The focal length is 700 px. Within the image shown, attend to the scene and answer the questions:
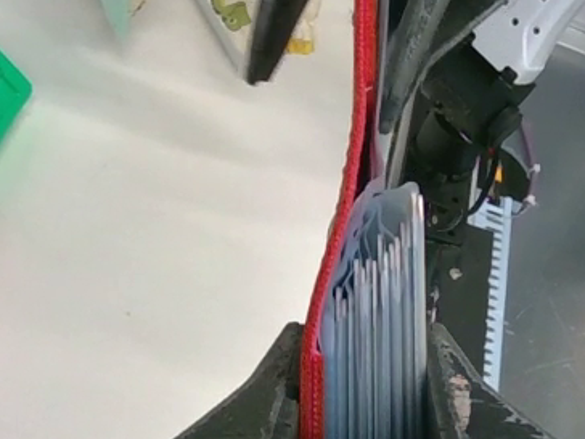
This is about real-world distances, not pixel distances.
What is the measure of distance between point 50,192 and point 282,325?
0.213m

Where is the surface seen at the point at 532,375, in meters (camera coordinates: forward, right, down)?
(0.578, 0.208, 0.135)

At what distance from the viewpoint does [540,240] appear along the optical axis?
0.662 m

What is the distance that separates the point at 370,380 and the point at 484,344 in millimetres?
509

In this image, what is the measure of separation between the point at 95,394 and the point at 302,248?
20.4cm

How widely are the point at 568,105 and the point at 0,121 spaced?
0.587 m

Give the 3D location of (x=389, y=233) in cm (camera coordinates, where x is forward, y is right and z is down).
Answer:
(11.2, 1.6, 0.2)

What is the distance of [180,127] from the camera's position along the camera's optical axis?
2.111ft

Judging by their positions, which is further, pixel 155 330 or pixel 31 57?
pixel 31 57

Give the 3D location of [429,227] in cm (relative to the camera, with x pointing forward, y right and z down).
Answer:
(62.2, 12.5, 0.8)

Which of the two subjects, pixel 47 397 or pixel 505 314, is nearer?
pixel 47 397

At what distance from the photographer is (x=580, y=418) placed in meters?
0.563

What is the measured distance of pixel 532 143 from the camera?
0.735 meters

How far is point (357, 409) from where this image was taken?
105mm

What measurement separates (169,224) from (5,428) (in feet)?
0.641

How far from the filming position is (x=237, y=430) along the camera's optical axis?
3.52 inches

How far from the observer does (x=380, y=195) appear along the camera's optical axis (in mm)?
115

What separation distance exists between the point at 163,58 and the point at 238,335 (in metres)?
0.289

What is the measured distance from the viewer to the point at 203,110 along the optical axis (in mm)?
660

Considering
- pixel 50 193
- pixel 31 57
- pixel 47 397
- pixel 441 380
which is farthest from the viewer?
pixel 31 57

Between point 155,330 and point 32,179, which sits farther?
point 32,179

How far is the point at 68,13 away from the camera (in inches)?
27.13

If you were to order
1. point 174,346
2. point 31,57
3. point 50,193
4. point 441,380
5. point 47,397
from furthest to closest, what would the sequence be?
point 31,57
point 50,193
point 174,346
point 47,397
point 441,380
